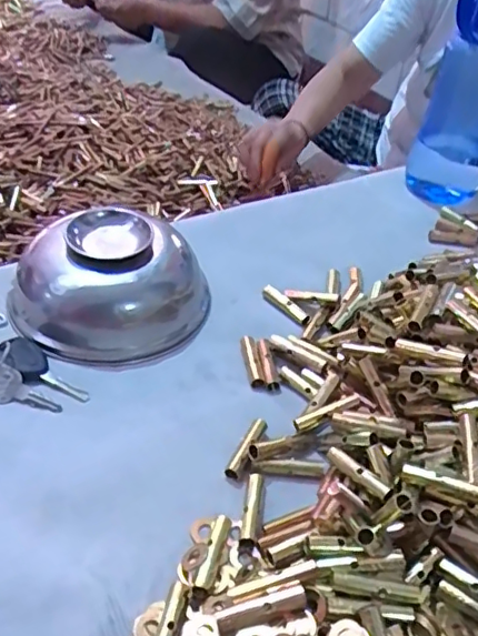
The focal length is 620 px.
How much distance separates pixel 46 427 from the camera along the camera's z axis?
0.37 meters

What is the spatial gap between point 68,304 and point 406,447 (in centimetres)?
23.7

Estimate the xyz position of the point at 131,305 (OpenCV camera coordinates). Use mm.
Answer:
(-73, -8, 423)

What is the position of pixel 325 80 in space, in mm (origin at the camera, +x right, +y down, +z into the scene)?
(153, -420, 1116)

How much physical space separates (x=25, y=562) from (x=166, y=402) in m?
0.13

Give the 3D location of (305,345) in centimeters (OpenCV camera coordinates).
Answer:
(4.6, 2.0, 43.2)

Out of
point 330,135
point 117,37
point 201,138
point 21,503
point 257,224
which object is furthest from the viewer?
point 117,37

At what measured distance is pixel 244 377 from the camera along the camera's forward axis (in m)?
0.42

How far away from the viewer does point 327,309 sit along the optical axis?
47.5cm

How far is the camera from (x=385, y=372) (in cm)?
39.9

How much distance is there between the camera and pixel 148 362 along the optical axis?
1.378 feet

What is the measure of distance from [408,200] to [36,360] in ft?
1.35

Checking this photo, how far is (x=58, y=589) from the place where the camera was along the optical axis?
0.29m

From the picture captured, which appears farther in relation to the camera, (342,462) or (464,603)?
(342,462)

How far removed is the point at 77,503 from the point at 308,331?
0.21 meters

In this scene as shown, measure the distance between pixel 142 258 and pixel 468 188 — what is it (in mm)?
383

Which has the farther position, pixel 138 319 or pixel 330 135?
pixel 330 135

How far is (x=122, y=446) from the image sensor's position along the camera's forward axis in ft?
1.19

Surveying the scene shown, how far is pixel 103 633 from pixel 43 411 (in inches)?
5.69

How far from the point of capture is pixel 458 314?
1.260 feet

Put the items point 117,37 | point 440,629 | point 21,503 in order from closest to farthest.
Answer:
point 440,629 < point 21,503 < point 117,37

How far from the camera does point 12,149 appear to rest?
0.94m
